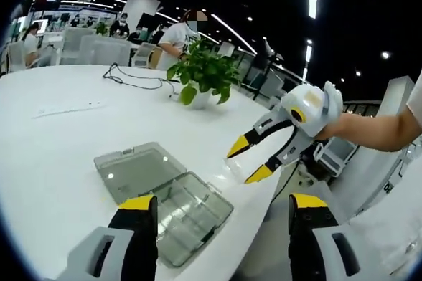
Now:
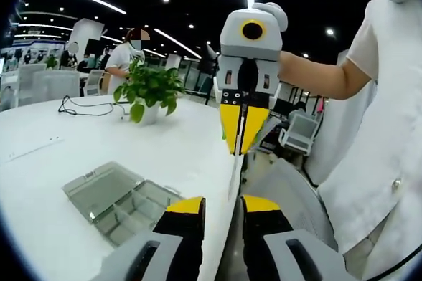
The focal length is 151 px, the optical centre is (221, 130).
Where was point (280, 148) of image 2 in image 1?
[312, 162]
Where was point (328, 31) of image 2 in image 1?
[384, 54]
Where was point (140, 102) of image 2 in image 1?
[193, 86]
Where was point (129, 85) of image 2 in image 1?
[185, 66]
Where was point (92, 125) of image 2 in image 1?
[138, 97]
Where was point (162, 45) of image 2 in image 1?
[217, 31]
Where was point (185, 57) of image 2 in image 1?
[239, 48]
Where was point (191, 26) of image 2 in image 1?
[249, 18]
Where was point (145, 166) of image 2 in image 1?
[187, 153]
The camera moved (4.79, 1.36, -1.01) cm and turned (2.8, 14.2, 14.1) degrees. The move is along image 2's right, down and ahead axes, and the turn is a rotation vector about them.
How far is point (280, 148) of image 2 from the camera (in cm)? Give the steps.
In image 1: (312, 162)
Lens distortion: too large to triangulate
Depth by eye: about 290.2 cm
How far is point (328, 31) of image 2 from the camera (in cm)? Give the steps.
In image 1: (384, 54)
Lens distortion: too large to triangulate
Depth by eye: about 199.4 cm
